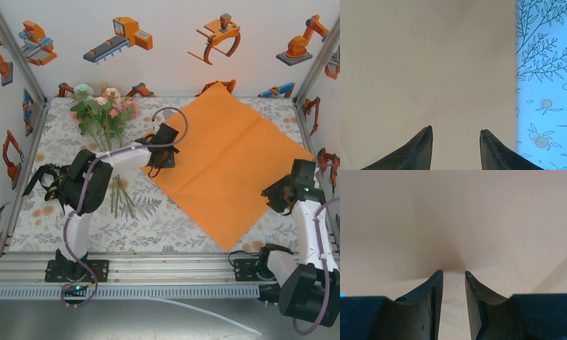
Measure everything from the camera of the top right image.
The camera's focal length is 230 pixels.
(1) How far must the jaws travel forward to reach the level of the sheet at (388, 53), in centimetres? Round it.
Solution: 11 centimetres
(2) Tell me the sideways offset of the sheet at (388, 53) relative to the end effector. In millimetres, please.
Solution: left by 73 millimetres
